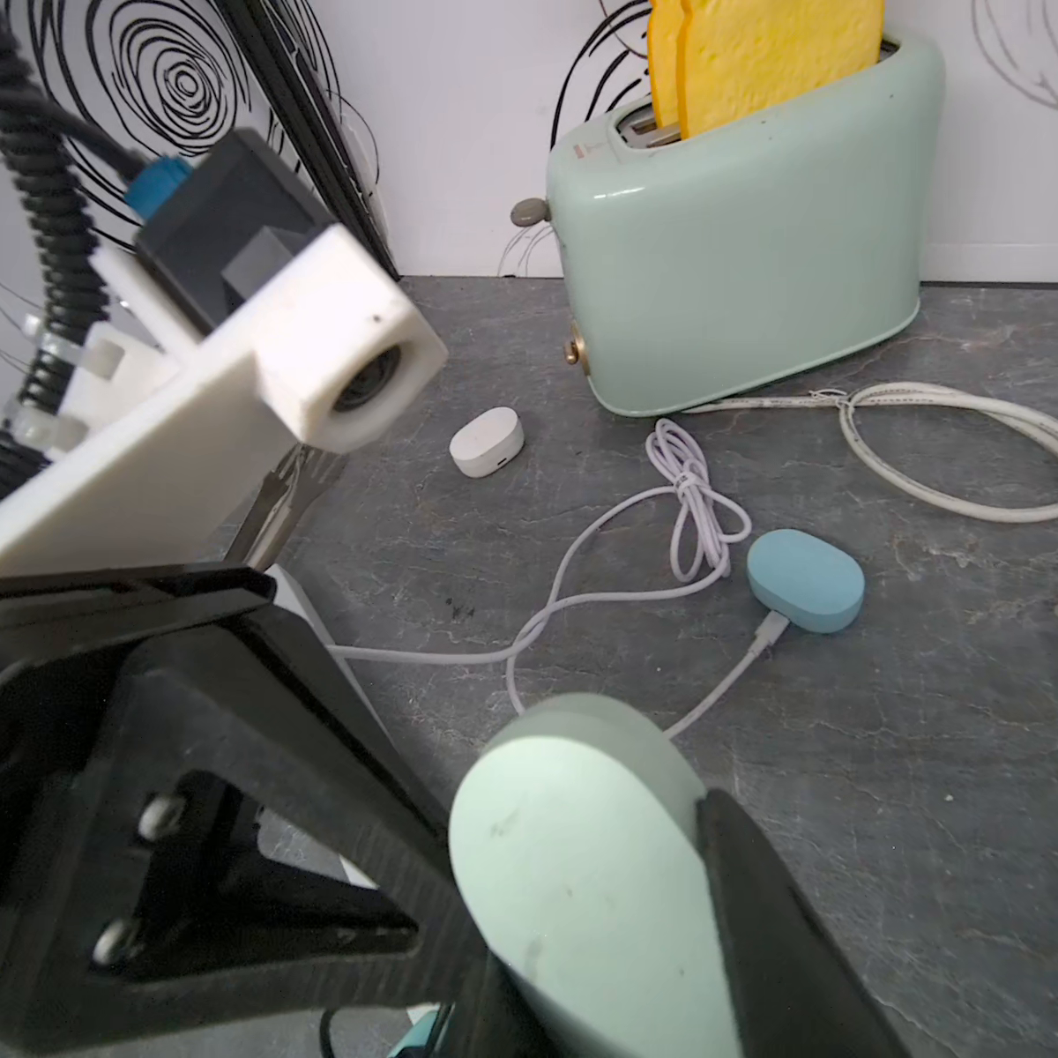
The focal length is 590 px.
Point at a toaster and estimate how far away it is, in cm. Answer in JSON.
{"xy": [740, 240], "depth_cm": 34.8}
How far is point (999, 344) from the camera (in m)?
0.40
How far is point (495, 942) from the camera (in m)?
0.07
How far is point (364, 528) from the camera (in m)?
0.39
